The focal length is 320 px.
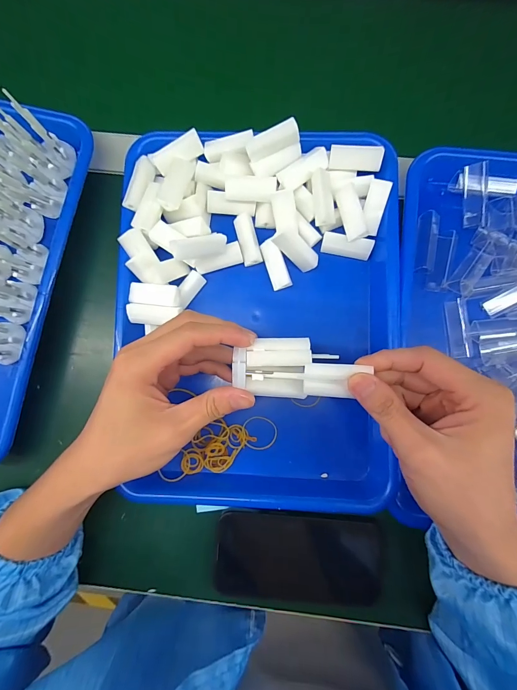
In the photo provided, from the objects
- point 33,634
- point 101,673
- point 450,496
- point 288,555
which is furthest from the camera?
point 288,555

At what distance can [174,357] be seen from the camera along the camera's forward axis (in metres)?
0.202

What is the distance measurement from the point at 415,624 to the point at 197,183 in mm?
446

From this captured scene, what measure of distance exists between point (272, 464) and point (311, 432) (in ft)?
0.152

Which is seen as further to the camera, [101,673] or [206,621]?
[206,621]

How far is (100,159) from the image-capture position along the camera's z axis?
0.329 m

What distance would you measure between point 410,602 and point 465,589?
11.7 centimetres

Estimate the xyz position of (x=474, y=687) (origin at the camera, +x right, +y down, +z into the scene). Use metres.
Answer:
(0.168, 0.267, 0.249)

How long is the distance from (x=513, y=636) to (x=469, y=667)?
0.106 m

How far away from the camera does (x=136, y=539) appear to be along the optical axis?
306mm

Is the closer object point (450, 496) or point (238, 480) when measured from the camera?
point (450, 496)

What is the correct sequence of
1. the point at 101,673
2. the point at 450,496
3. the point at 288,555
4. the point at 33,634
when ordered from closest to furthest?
the point at 450,496 < the point at 101,673 < the point at 33,634 < the point at 288,555

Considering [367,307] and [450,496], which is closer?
[450,496]

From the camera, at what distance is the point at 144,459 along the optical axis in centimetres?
21.2

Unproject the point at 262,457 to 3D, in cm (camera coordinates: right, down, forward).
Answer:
(0.3, 10.3, 29.4)

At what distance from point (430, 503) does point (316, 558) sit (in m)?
0.308

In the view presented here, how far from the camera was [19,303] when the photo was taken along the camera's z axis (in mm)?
306

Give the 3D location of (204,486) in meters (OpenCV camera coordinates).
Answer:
(-0.049, 0.130, 0.294)

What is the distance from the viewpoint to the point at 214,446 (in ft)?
0.961

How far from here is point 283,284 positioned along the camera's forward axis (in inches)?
11.72

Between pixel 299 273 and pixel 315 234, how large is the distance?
0.038 meters

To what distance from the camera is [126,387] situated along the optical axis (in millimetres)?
203

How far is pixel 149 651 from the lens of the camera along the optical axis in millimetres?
243
